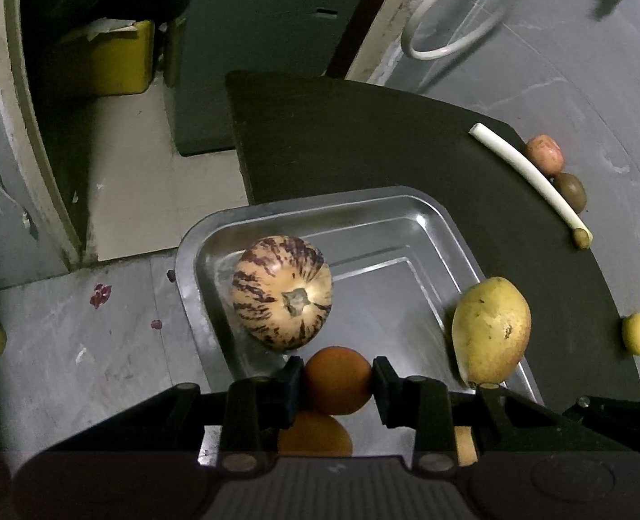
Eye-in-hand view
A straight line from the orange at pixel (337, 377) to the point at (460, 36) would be 0.701 m long.
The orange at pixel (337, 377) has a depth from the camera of 0.129 m.
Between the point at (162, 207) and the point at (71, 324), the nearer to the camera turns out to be the point at (71, 324).
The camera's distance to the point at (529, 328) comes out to 0.183 m.
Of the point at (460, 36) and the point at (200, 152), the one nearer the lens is the point at (460, 36).
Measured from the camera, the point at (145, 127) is 1.164 m away.
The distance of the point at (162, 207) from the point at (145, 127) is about 0.434 m.
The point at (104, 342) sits 0.779 m from the camera.
